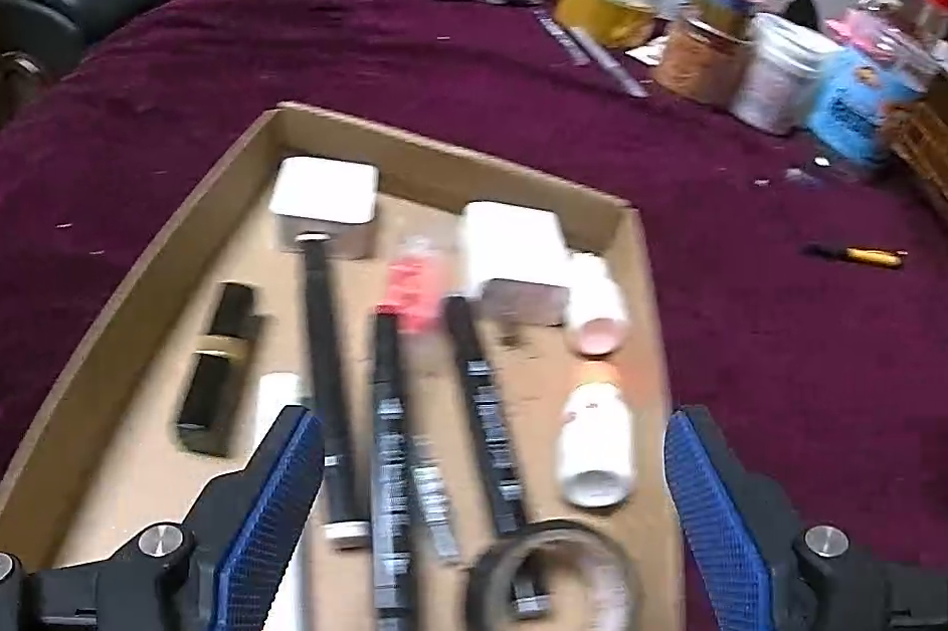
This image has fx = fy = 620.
- If the picture were rotated 90 degrees to the left, would the small white bottle @ (594, 439) sit above or below the black tube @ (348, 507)?
= above
- If a gripper meant to grasp the leftmost of the small white bottle @ (594, 439) or the black tube in the image slipped onto the other one, which did it end up grasping?
= the small white bottle
